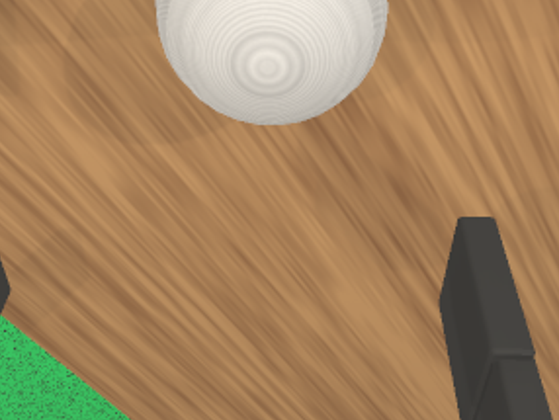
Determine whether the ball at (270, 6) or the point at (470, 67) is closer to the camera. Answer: It's the ball at (270, 6).
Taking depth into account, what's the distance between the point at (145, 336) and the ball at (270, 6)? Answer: Around 19.3 centimetres.
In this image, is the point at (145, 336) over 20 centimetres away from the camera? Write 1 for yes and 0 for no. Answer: 1
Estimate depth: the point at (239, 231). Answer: 26.2 centimetres or so.
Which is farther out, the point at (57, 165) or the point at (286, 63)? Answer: The point at (57, 165) is further away.
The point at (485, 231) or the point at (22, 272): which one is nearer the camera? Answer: The point at (485, 231), it seems.
